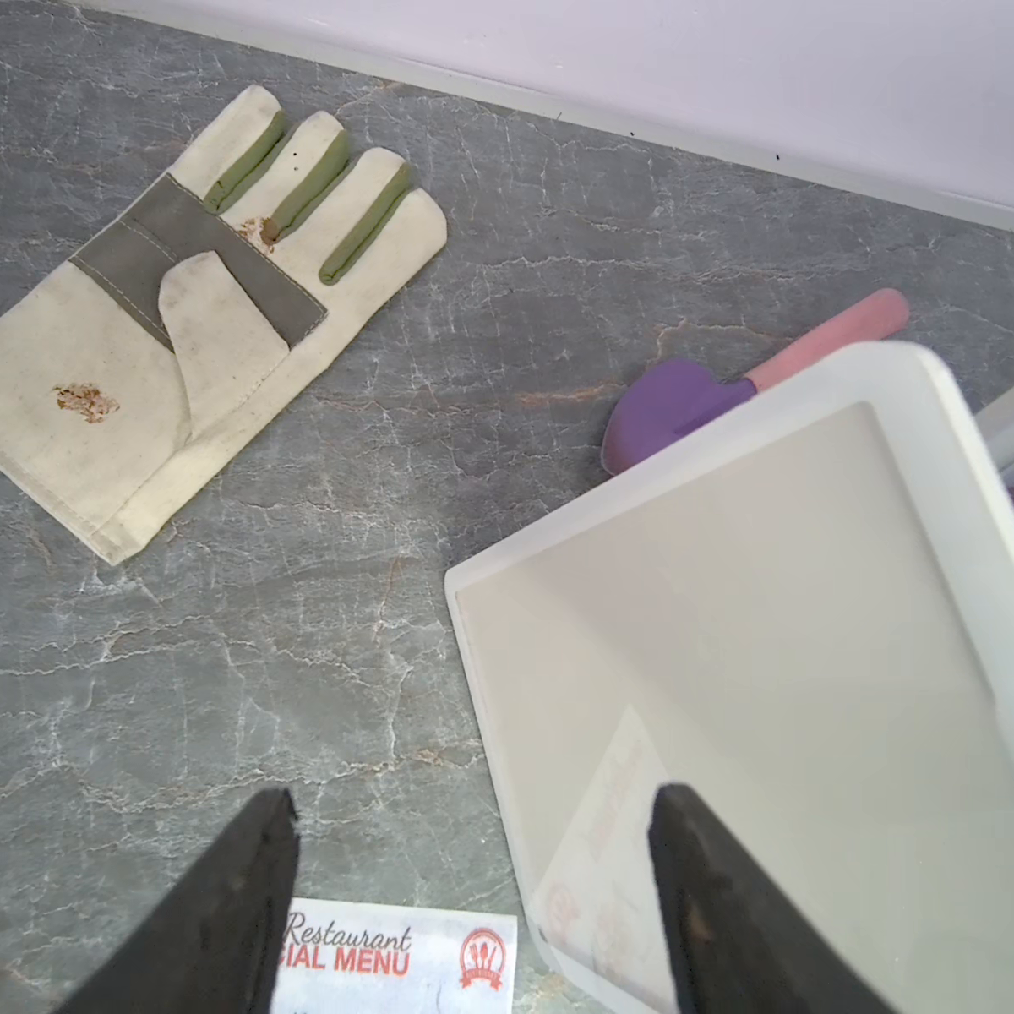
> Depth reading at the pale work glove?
28.9 centimeters
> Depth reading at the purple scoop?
33.0 centimeters
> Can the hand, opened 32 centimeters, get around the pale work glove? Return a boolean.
True
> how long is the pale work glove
24.4 centimeters
